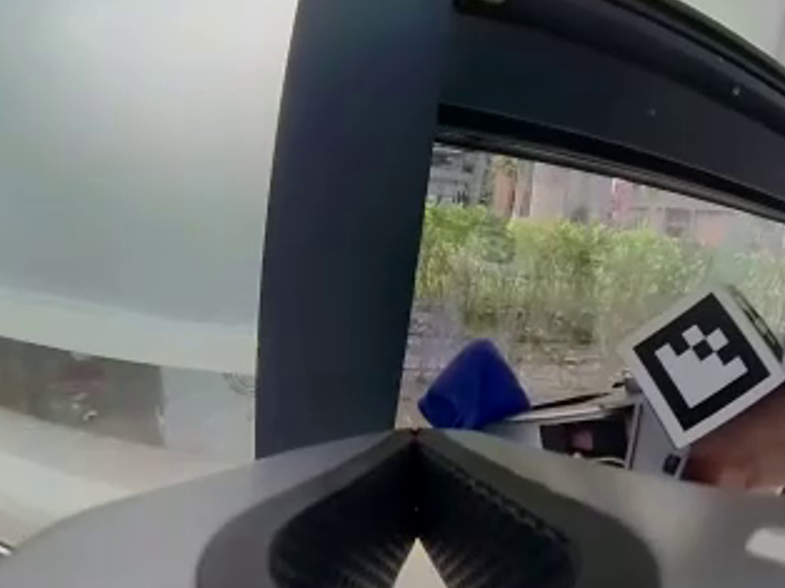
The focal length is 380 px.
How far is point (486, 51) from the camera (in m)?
0.225
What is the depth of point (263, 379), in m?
0.181
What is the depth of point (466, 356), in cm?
26.4
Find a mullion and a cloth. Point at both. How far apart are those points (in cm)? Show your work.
Mullion: pixel (378, 46), depth ≈ 17.0 cm
Cloth: pixel (476, 386), depth ≈ 25.5 cm
Gap across the image ≈ 20.3 cm
Depth gap = 25.5 − 17.0 = 8.5 cm
Total distance = √(gap across the image² + depth gap²) = √(20.3² + 8.5²) = 22.0 cm
